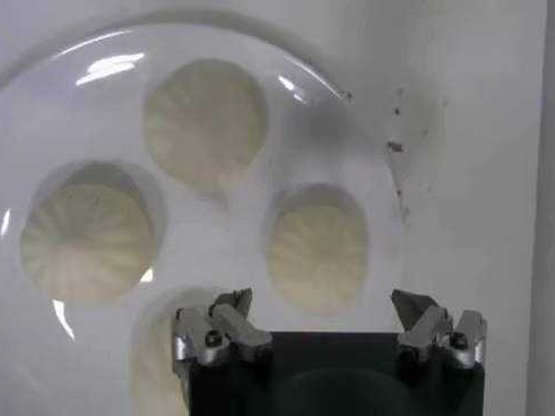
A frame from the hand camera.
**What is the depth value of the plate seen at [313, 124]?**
~0.29 metres.

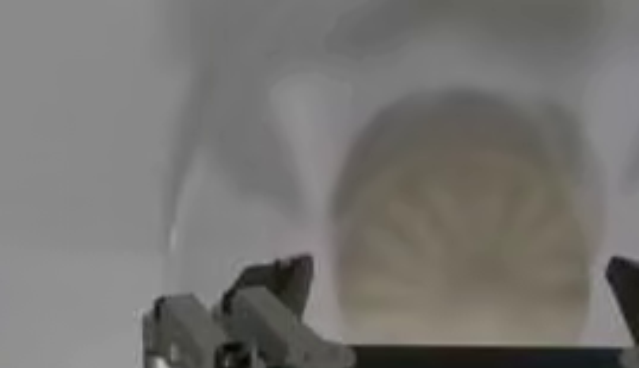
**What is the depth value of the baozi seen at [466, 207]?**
~0.22 metres.

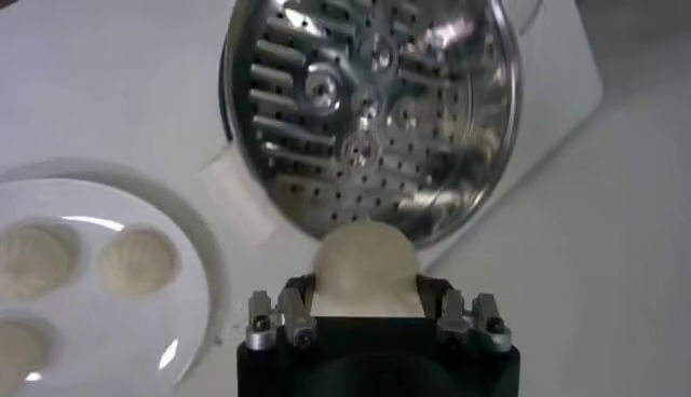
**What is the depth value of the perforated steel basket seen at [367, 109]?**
~0.39 metres.

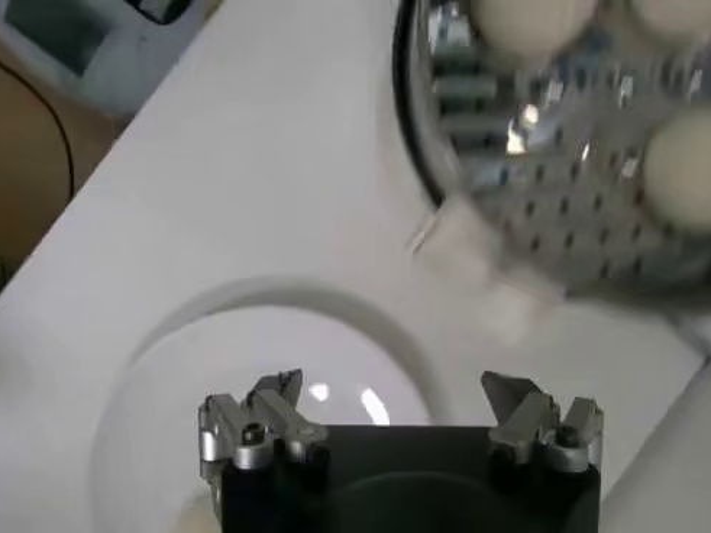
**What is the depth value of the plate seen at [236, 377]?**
~0.44 metres.

